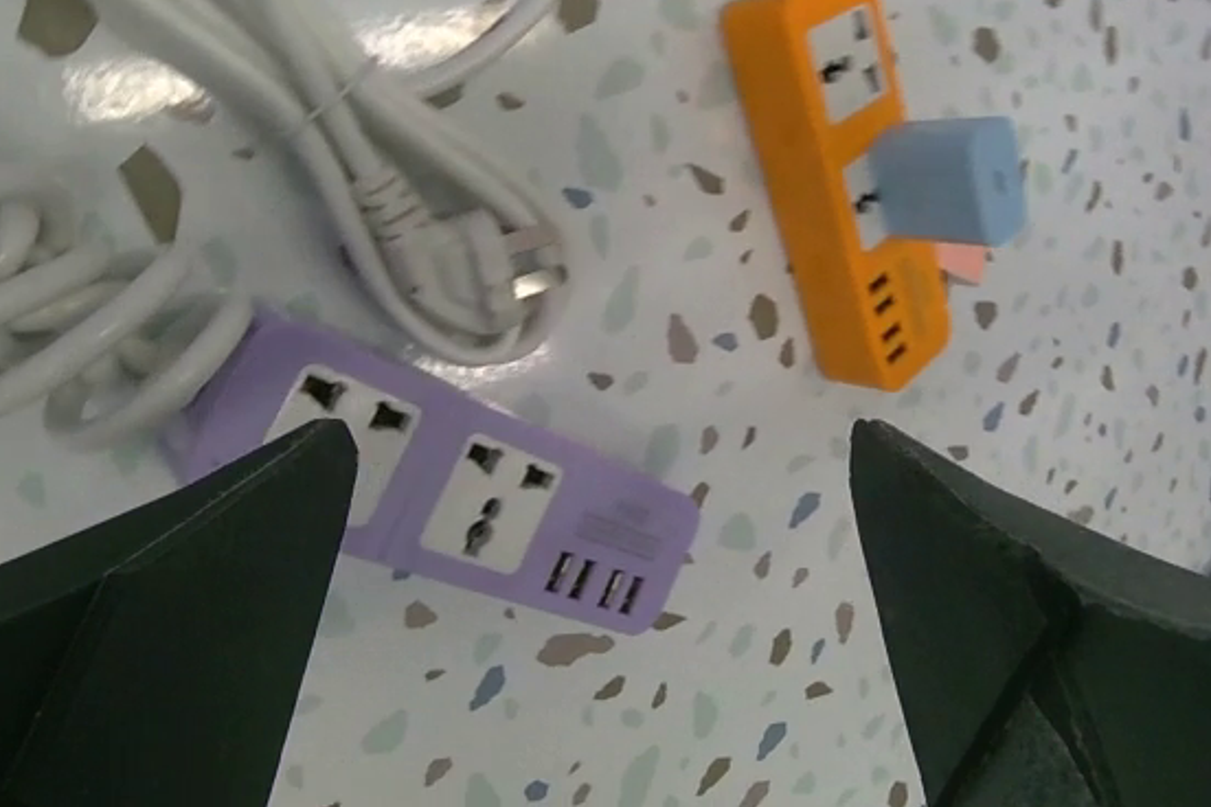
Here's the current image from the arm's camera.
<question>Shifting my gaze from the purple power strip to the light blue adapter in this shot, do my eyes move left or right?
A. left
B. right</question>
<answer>B</answer>
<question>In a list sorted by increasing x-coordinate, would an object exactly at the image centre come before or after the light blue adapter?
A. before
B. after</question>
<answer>A</answer>
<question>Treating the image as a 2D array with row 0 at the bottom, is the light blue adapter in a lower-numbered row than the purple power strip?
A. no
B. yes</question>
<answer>A</answer>
